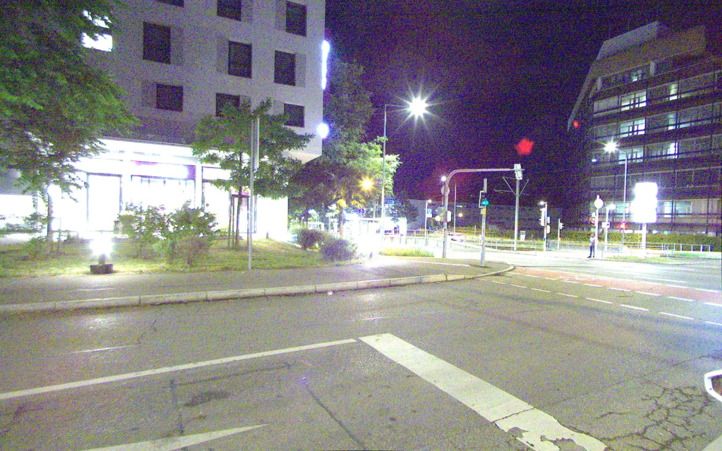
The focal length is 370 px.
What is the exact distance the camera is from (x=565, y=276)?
1178 cm

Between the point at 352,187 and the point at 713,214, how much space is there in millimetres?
47256

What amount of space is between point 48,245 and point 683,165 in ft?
210

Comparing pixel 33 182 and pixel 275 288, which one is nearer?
pixel 275 288

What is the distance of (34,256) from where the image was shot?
9.21 m

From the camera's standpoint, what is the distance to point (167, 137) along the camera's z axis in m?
16.3

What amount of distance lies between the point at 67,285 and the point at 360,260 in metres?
7.56

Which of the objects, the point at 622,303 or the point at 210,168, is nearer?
the point at 622,303

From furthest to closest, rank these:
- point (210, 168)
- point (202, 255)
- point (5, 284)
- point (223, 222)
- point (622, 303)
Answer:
1. point (210, 168)
2. point (223, 222)
3. point (202, 255)
4. point (622, 303)
5. point (5, 284)

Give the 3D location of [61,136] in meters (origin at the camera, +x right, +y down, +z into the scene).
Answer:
(-7.96, -2.31, 9.74)

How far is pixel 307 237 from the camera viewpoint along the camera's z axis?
1743 cm

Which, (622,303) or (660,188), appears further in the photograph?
(660,188)

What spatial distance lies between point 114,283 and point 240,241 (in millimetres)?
8633

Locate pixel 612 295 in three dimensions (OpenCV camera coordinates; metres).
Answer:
(5.68, 1.47, 8.47)

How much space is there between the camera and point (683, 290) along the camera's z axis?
31.2 feet

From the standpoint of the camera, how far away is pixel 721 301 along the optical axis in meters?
8.08

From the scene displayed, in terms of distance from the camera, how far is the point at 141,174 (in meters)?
18.7

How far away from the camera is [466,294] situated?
809 cm

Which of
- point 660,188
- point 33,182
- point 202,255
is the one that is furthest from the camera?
point 660,188

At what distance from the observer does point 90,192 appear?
17704mm

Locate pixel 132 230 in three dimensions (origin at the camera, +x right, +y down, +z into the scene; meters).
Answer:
(-6.48, 0.07, 10.38)

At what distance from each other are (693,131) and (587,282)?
53.8 meters

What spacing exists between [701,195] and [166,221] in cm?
6054
